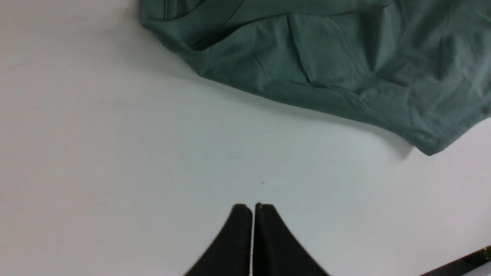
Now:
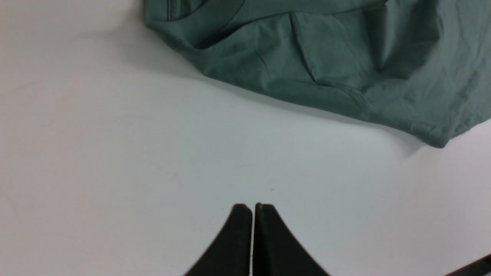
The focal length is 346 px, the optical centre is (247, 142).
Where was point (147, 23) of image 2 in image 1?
[143, 23]
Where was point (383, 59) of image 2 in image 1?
[378, 62]
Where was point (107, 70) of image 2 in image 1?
[103, 69]
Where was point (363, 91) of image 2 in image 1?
[358, 93]
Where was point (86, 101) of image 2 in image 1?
[81, 99]
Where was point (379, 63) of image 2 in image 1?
[374, 65]
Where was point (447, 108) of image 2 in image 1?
[442, 111]
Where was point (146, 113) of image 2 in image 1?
[141, 112]
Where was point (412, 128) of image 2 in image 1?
[406, 130]
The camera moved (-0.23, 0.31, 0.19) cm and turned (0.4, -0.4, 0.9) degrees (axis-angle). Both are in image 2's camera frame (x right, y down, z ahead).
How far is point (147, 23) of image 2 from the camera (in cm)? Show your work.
Match in image 1: (143, 23)
Lens distortion: small
Without the rotation = (143, 23) rotated by (-0.4, 0.4, -0.9) degrees = (144, 28)
Shift in y = 28 - 23 = 5 px, too small to triangulate
Depth ≈ 26.2 cm
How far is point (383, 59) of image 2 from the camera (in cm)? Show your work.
Match in image 1: (378, 62)
Lens distortion: small
Without the rotation = (378, 62) rotated by (-0.4, 0.4, -0.9) degrees = (379, 62)
Shift in x = 379 - 383 = -4 px, too small to triangulate
Depth ≈ 38.5 cm
